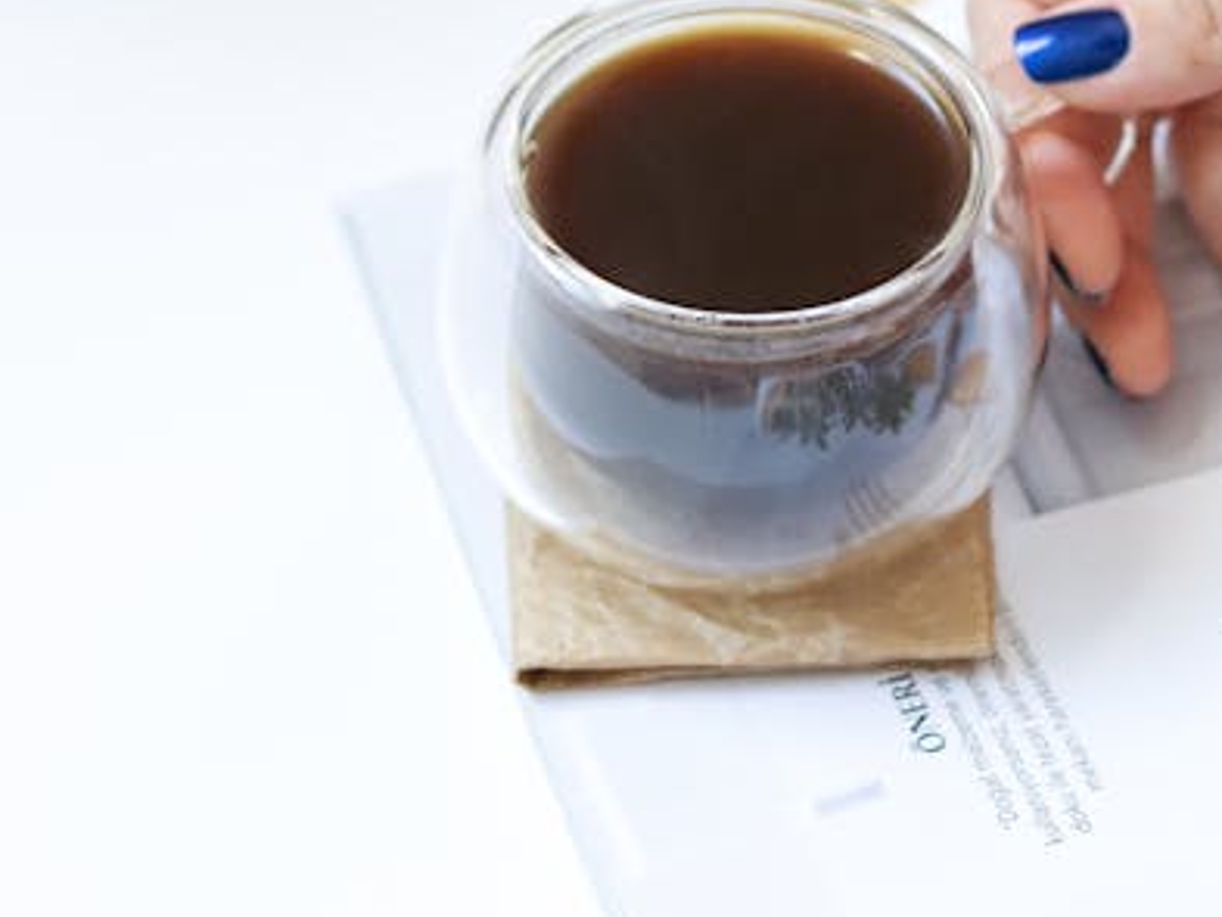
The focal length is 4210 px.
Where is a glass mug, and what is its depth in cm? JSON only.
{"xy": [744, 380], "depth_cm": 55.3}
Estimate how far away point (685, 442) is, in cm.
56.0
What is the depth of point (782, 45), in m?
0.59
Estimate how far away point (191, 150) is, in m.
0.66
